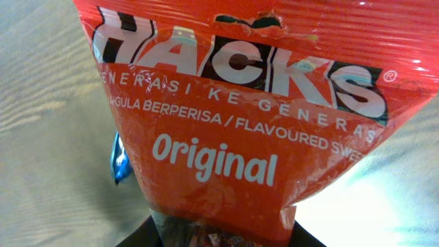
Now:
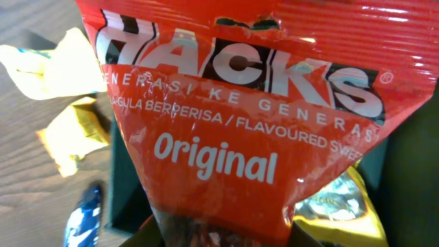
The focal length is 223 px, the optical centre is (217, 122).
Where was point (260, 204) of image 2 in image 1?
on the gripper
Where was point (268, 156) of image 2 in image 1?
moved
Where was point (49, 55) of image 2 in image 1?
out of view
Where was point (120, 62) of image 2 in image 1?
moved
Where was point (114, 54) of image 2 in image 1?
moved
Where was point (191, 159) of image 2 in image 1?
moved
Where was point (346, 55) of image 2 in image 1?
moved
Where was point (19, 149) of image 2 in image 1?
[74, 41]
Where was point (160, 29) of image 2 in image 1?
moved
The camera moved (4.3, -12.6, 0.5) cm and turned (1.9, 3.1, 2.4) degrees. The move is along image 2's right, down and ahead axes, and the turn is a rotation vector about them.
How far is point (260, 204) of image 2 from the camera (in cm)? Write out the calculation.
Same point in image 1: it moves with the camera, so can't triangulate
Depth by eye: about 5.8 cm
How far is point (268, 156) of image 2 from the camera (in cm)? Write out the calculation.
Same point in image 1: it moved, so can't triangulate
Depth by eye: about 6.2 cm
